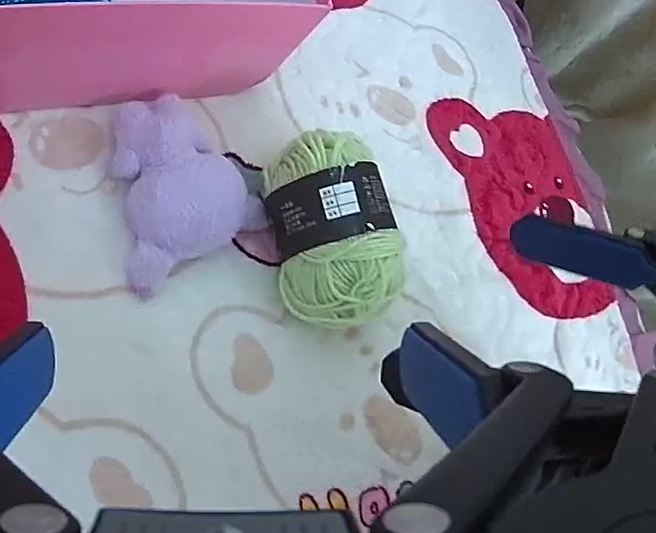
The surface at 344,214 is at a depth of 375 mm.
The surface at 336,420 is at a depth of 405 mm.
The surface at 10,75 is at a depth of 310 mm.
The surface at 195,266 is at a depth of 391 mm.
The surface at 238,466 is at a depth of 364 mm.
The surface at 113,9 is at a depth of 287 mm.
